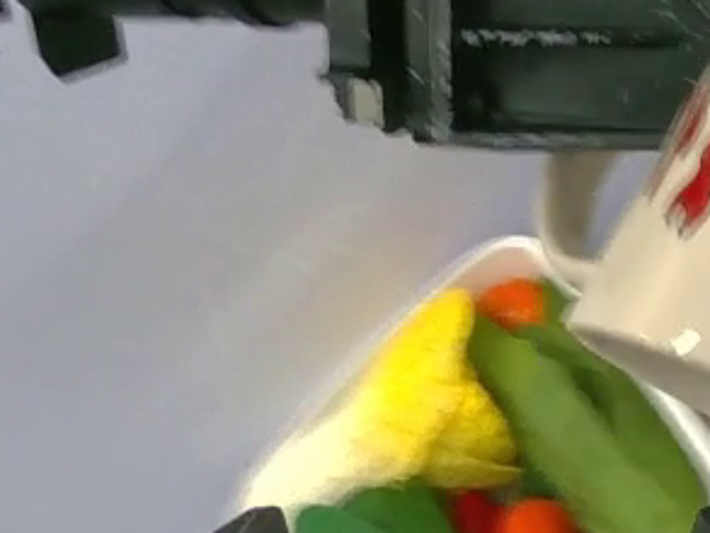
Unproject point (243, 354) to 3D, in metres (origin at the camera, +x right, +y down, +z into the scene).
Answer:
(-0.071, 0.059, 0.693)

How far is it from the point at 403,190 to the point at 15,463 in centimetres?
30.3

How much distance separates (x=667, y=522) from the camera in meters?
0.448

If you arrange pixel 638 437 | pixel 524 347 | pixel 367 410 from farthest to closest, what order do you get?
pixel 367 410 → pixel 524 347 → pixel 638 437

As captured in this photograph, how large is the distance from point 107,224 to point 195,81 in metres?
0.100

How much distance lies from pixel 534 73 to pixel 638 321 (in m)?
0.110

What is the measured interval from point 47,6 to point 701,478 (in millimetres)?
320

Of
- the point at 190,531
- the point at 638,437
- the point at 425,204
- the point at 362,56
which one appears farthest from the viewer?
the point at 190,531

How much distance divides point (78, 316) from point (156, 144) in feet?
0.388

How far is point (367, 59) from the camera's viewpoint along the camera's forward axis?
22.4 cm

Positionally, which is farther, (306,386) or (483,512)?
(306,386)

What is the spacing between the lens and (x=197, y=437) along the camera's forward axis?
0.707 meters

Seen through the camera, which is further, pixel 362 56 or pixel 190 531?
pixel 190 531

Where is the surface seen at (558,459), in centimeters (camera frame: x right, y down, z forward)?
(10.4, 9.8, 52.2)

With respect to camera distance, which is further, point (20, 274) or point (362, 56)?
point (20, 274)

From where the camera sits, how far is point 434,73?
22.6 cm

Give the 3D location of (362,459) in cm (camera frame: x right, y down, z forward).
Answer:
(0.5, 11.2, 60.7)

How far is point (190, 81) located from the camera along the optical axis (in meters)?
0.626

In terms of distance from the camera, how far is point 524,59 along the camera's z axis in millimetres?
234

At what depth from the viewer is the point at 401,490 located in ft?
1.897

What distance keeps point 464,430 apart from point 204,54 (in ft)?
0.842

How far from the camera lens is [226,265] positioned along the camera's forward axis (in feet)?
2.195

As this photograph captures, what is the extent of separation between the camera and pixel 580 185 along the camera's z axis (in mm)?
250
